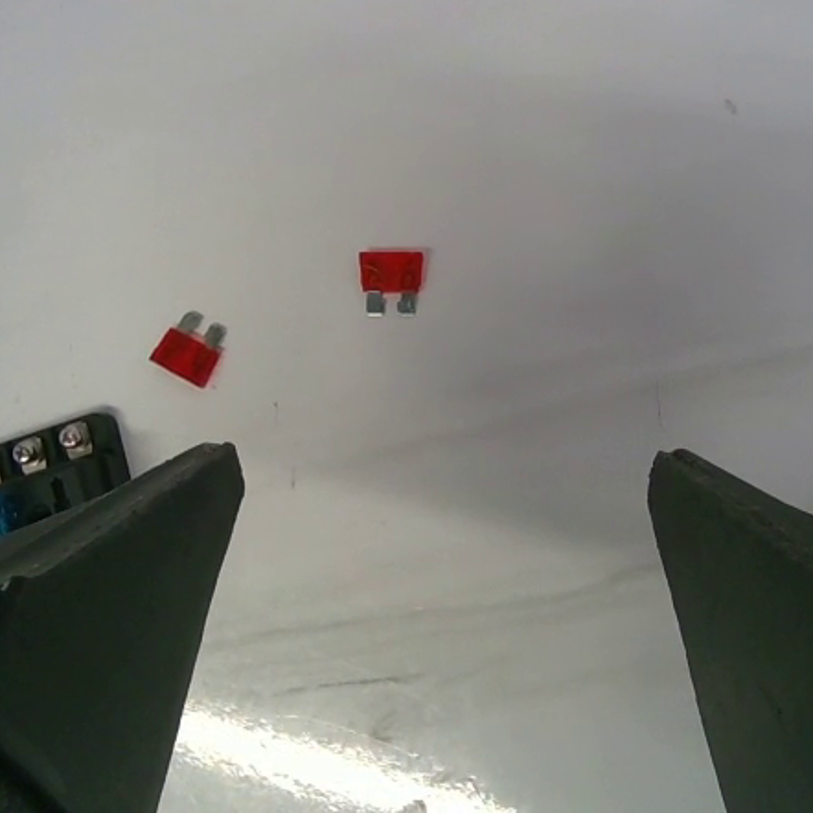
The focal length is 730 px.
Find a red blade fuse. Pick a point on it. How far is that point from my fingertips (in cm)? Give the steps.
Where the fingertips would meet: pixel (430, 464), depth ≈ 14.9 cm
Red blade fuse: pixel (389, 271), depth ≈ 21.6 cm
Forward = object depth - fingertip depth = 21.6 - 14.9 = 6.7 cm
Right of the fingertips ≈ -1.5 cm
Down from the fingertips ≈ -4.9 cm
Distance = √(forward² + right² + down²) = √(6.7² + (-1.5)² + (-4.9)²) = 8.4 cm
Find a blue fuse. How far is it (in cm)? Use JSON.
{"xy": [0, 510], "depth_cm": 19.3}
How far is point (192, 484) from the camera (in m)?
0.12
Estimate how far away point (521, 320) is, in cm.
21.3
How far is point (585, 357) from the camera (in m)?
0.21
